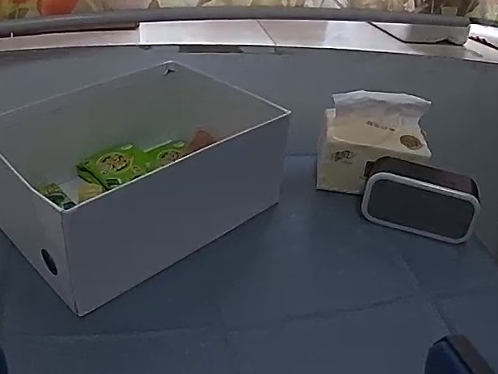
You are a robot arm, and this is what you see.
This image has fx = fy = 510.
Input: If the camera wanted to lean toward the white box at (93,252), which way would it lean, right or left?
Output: left
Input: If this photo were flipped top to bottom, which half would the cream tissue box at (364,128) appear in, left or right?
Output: right
